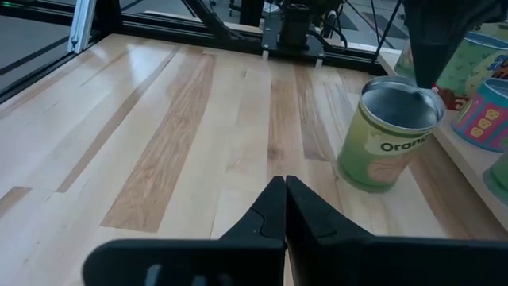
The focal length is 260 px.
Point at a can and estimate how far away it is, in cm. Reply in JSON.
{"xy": [399, 114], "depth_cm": 22.9}
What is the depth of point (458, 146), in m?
0.283
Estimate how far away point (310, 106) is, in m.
0.398
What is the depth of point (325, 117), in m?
0.379
